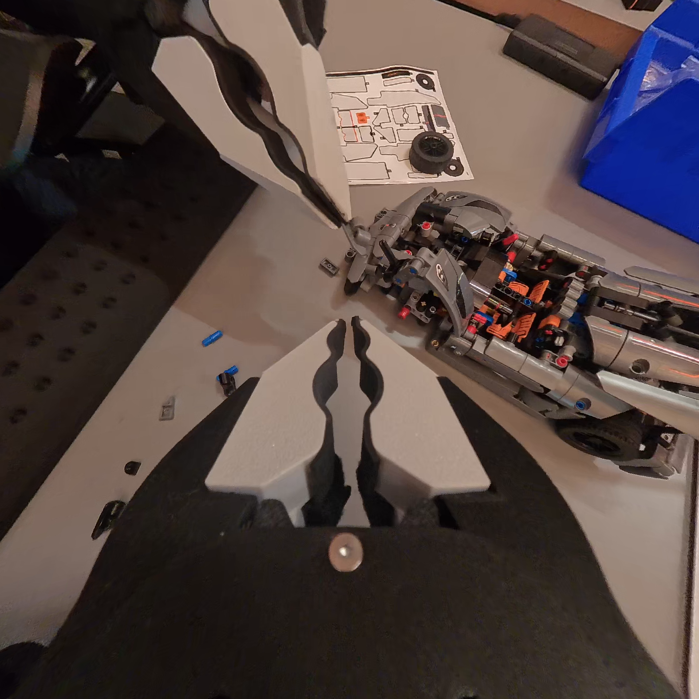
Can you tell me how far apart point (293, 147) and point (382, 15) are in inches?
15.07

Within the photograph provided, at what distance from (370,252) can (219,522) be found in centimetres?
21.0

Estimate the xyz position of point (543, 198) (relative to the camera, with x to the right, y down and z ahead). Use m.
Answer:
(0.200, -0.155, 0.302)

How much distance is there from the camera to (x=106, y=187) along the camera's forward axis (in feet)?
0.768

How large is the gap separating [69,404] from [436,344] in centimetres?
25.6

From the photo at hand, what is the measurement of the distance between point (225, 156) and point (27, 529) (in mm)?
248

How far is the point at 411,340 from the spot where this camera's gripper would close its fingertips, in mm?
103

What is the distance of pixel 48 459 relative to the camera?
187mm

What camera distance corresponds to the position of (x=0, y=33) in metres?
0.174

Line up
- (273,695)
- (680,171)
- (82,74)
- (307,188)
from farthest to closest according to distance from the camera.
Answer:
(680,171), (82,74), (307,188), (273,695)

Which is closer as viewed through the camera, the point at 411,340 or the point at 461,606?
the point at 461,606

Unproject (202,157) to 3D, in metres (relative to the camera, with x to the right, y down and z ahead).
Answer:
(-0.127, -0.167, 0.254)

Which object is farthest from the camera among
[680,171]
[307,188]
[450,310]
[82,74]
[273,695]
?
[680,171]

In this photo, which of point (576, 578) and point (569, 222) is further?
point (569, 222)

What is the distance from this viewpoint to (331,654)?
0.039 m

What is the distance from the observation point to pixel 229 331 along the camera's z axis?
0.231 metres

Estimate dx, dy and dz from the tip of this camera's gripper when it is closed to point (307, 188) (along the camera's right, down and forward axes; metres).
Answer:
(-0.020, -0.061, -0.015)

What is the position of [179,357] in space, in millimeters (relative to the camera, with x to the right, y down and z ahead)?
(-128, 6, 221)

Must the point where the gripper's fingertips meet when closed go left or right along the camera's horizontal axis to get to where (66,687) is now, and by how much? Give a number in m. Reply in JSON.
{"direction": "left", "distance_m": 0.036}

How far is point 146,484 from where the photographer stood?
0.064 m

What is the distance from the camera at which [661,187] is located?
275 mm

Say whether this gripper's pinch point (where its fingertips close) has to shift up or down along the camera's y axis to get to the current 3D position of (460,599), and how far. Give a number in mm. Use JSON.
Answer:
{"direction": "down", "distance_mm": 53}

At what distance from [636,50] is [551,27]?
109 mm

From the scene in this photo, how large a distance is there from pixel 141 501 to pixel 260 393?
0.121 feet

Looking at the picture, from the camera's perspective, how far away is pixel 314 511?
19.7 cm

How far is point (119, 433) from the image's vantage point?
0.201 m

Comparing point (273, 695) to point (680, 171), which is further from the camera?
point (680, 171)
